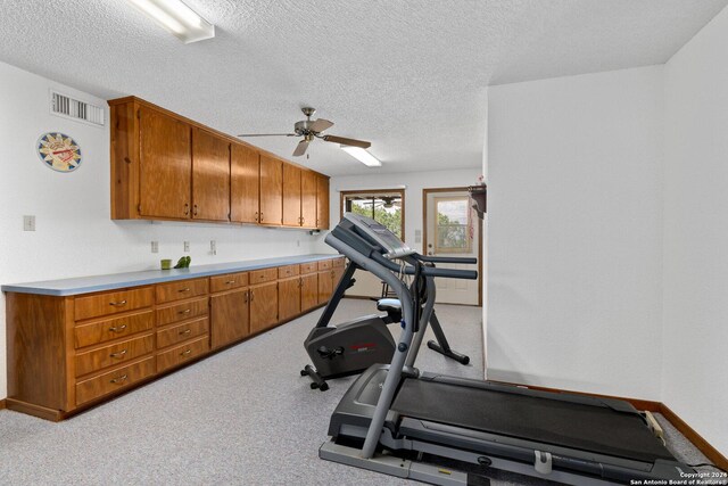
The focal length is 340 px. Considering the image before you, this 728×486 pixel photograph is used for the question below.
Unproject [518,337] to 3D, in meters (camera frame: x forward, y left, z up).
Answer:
(2.70, -1.24, -0.76)

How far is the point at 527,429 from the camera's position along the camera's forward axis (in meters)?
1.81

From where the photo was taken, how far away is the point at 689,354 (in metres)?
2.10

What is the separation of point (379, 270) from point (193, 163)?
2.74m

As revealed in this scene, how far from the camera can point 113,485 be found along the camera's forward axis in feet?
5.56

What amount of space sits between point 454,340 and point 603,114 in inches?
107

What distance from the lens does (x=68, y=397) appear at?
2.27m

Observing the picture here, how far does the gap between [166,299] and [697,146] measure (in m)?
4.04

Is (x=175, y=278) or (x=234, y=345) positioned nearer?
(x=175, y=278)

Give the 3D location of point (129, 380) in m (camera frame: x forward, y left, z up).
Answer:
(2.65, 1.86, -1.09)

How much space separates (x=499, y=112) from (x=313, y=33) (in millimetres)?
1590

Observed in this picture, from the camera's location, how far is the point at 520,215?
2.68 metres

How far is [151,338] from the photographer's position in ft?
9.29

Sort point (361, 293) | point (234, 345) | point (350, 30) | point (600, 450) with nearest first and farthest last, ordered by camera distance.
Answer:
point (600, 450), point (350, 30), point (234, 345), point (361, 293)

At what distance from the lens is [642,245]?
245cm

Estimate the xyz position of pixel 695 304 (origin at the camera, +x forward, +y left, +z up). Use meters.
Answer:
(2.06, -2.03, -0.38)

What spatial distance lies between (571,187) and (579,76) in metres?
0.83

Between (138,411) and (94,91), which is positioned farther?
(94,91)

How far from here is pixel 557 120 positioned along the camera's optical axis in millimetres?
2592

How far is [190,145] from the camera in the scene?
3580 mm

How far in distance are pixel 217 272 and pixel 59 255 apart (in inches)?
49.3

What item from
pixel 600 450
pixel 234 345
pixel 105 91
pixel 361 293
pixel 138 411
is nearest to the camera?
pixel 600 450

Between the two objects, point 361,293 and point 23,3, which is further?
point 361,293
